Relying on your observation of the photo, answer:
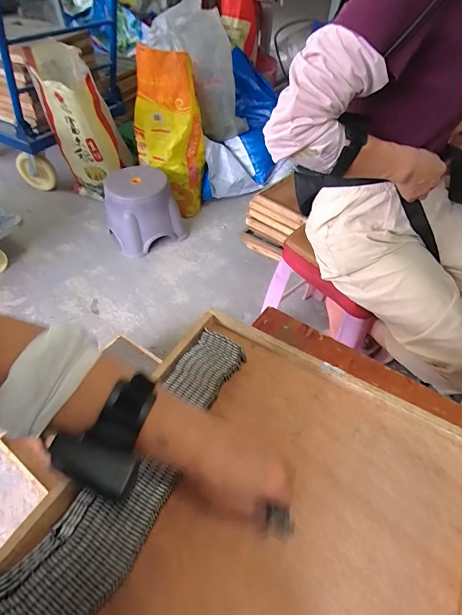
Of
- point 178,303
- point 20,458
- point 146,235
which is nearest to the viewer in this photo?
point 20,458

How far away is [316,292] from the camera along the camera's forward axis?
4.344ft

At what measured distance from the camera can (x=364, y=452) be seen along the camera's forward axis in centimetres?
41.3

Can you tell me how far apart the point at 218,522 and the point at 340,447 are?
0.544 feet

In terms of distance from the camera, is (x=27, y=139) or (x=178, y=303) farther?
(x=27, y=139)

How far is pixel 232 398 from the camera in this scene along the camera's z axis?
17.74 inches

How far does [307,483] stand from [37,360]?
0.304 metres

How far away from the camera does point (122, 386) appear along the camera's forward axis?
0.977 feet

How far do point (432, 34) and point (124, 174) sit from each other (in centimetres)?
121.2

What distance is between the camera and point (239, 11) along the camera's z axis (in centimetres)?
169.3

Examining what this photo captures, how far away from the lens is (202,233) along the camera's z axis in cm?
161.9

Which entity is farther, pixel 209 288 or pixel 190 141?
pixel 190 141

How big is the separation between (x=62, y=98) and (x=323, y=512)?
57.55 inches

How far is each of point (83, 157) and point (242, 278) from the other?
2.714ft

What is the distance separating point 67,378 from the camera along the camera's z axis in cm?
27.9

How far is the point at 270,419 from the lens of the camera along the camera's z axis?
435 millimetres

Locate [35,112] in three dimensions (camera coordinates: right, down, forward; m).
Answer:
(-0.824, -0.821, 1.464)

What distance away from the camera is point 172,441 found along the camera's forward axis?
29.4cm

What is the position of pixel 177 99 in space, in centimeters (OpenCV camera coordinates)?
(-21.0, -82.3, 137.6)

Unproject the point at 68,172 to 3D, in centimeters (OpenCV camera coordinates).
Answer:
(-76.4, -63.4, 163.5)

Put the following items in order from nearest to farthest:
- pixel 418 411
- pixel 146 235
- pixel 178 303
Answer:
pixel 418 411 < pixel 178 303 < pixel 146 235

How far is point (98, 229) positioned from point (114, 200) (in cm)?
24.6

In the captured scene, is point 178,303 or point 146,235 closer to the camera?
point 178,303
